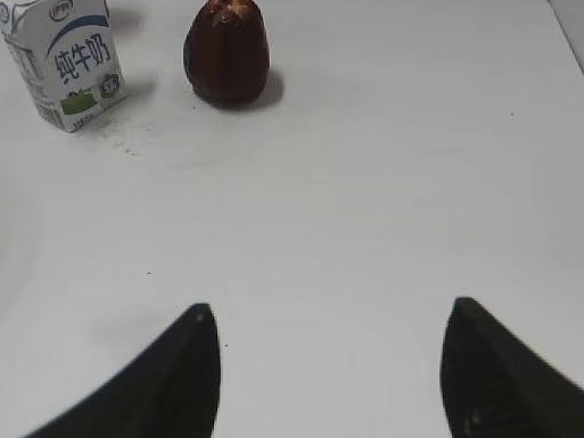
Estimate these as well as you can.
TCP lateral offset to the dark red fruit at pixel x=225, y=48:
left 0.082 meters
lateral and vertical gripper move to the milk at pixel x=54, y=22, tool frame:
left 0.202 meters / up 0.041 meters
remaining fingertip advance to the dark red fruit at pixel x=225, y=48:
0.379 meters
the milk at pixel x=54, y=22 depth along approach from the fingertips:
0.350 meters
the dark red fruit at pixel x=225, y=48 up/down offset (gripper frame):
up 0.019 meters
